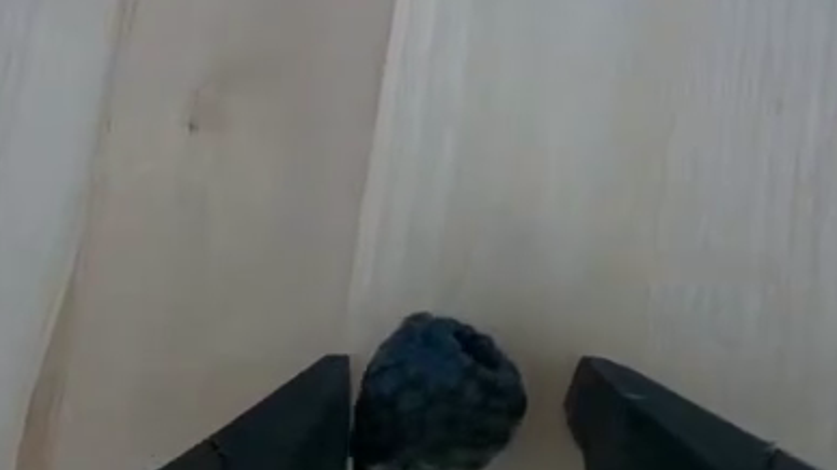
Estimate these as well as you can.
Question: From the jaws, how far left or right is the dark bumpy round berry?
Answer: left 0.6 cm

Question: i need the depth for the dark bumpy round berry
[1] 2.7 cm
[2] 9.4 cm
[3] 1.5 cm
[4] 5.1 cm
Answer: 2

